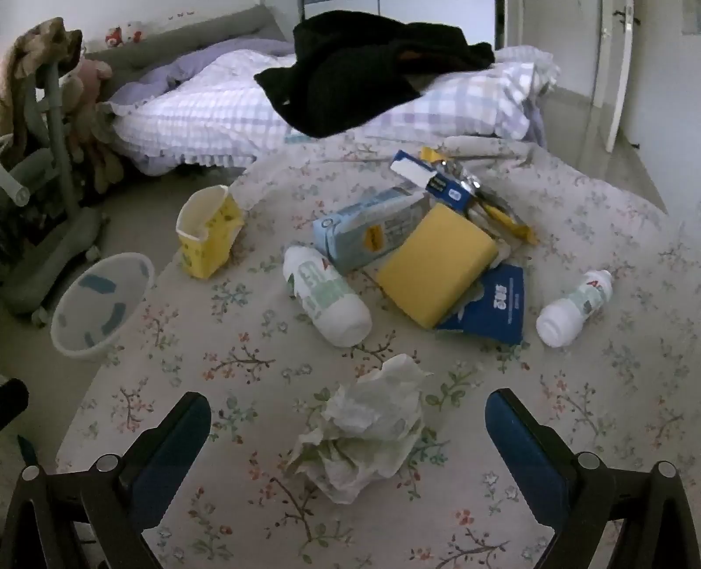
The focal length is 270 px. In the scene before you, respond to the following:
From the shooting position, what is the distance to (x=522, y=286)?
0.214 metres

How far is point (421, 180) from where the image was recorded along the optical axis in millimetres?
275

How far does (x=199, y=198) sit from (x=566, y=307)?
0.386 meters

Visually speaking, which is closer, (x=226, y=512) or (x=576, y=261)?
(x=226, y=512)

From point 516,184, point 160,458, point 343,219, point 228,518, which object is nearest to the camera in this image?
point 160,458

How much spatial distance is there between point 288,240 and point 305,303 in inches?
4.34

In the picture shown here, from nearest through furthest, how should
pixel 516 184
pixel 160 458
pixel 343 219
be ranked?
pixel 160 458 < pixel 343 219 < pixel 516 184

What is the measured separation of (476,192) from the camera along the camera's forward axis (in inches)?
10.58

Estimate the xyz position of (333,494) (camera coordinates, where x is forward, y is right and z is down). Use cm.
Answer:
(15.0, -1.1, 13.4)

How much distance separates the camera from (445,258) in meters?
0.210

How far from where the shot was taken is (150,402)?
20.8 cm

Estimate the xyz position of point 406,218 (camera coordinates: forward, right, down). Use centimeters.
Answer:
(27.7, 5.7, -7.1)

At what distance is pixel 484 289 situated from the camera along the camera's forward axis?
0.216 metres

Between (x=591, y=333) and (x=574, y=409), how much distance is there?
84mm

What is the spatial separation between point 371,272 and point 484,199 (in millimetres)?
149

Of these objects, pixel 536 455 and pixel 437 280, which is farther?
pixel 437 280

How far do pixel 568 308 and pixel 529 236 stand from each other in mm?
122

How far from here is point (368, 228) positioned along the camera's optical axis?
25.8 centimetres

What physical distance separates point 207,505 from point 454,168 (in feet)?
1.264

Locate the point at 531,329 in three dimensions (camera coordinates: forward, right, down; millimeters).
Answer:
(207, 156, 35)

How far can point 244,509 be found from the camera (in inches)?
6.02

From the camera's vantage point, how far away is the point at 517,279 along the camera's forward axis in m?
0.220

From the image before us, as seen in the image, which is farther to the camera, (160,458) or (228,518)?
(228,518)
